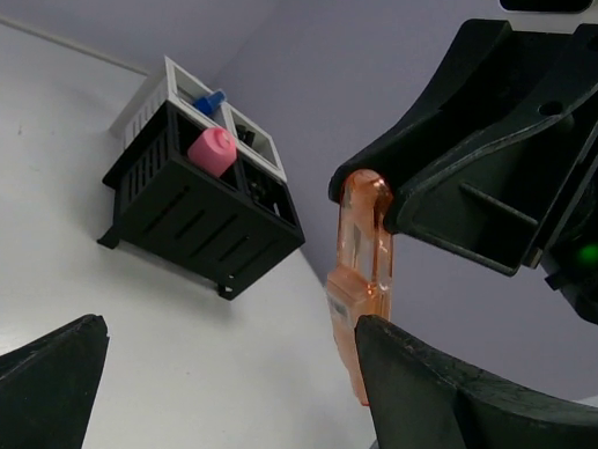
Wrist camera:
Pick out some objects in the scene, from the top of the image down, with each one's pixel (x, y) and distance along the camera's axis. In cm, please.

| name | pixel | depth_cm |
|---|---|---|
| white plastic crate | [172, 83] | 50.6 |
| blue plastic object | [208, 104] | 56.1 |
| pink bottle | [214, 151] | 44.1 |
| black plastic crate | [229, 230] | 48.2 |

